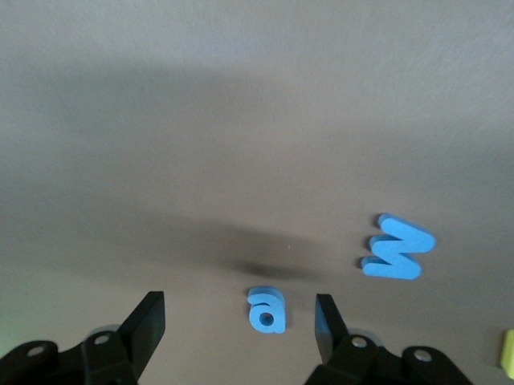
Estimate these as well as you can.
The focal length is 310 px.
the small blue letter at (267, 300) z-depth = 19.9cm
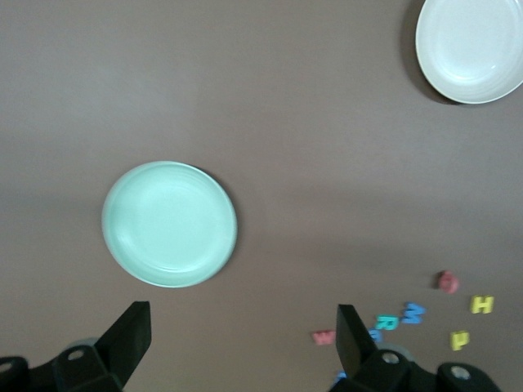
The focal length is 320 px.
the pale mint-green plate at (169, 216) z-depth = 50.5cm
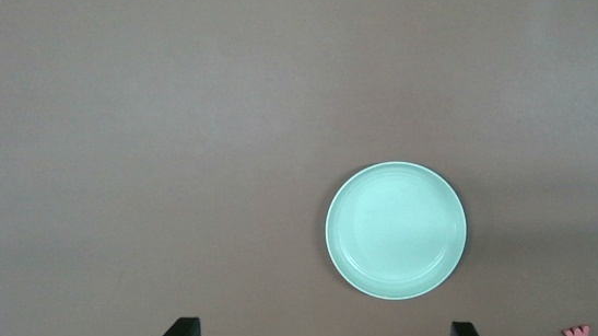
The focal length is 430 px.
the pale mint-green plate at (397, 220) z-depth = 62.2cm
